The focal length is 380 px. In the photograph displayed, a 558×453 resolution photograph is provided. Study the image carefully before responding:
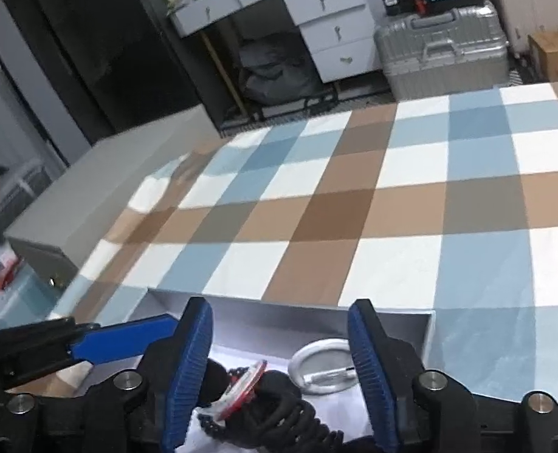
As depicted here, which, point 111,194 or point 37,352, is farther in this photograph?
point 111,194

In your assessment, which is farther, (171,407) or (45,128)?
(45,128)

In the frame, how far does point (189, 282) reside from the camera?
33.3cm

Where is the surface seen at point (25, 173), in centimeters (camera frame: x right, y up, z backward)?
(-122.3, 24.0, -149.4)

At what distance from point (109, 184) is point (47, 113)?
276.6 centimetres

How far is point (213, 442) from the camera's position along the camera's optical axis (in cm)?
19.6

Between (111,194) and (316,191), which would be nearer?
(316,191)

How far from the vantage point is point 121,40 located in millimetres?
1821

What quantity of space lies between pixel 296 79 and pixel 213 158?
4.655 ft

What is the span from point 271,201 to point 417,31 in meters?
1.078

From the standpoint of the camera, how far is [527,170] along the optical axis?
0.249 metres

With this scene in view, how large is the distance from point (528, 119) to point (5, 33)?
131.05 inches

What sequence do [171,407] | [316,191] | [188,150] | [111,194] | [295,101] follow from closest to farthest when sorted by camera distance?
[171,407], [316,191], [111,194], [188,150], [295,101]

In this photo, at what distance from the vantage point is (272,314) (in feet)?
0.609

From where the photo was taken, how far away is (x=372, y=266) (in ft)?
0.841

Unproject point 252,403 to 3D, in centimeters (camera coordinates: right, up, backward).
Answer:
(-1.3, -8.5, -16.5)

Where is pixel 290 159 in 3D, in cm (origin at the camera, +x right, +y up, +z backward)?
(1.4, 7.8, -43.2)

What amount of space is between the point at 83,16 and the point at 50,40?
0.519 metres

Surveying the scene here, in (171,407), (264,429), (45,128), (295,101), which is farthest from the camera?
(45,128)

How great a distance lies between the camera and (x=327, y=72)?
1.606 metres

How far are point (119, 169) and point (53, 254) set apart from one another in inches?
6.92

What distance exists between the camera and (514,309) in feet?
0.588

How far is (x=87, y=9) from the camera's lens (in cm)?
171.3
